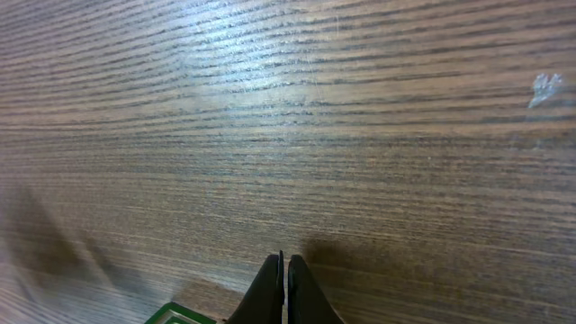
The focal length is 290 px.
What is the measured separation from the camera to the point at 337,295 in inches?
4.08

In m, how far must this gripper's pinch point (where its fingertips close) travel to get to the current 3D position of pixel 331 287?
0.02

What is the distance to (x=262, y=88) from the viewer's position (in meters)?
0.10

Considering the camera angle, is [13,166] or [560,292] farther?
[13,166]

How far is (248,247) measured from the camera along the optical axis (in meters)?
0.11

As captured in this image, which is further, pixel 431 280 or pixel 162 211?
pixel 162 211

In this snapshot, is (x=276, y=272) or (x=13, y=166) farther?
(x=13, y=166)

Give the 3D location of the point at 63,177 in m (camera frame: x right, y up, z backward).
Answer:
(-0.116, -0.008, -0.151)

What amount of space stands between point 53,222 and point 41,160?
0.04 meters

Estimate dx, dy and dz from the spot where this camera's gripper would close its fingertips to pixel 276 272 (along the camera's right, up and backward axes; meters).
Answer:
(-0.002, 0.005, 0.016)

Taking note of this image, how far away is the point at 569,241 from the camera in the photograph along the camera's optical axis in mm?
73

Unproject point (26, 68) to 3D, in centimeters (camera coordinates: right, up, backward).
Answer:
(-12.5, 4.5, -14.0)

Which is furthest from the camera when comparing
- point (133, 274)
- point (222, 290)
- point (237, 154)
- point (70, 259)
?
point (70, 259)

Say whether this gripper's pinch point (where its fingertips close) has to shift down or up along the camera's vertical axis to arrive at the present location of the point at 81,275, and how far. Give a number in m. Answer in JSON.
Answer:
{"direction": "down", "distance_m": 0.032}

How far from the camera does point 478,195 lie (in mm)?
78

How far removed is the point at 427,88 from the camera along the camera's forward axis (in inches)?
3.00

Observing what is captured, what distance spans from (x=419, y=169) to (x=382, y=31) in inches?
1.53

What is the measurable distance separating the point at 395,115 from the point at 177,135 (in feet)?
0.26

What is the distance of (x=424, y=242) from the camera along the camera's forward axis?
0.09 m

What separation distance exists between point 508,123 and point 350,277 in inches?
2.58

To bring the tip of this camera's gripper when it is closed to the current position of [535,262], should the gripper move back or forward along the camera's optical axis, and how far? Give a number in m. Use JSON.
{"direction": "back", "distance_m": 0.018}

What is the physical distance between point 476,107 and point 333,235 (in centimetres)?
5.6

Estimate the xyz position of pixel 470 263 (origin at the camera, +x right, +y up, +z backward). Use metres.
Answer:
(0.053, -0.029, -0.083)

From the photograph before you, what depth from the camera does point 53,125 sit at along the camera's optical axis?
143 mm

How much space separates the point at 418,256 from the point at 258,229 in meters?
0.06

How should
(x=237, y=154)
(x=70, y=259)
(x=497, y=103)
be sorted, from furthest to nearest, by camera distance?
(x=70, y=259) → (x=237, y=154) → (x=497, y=103)

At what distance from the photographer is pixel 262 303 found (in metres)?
0.06
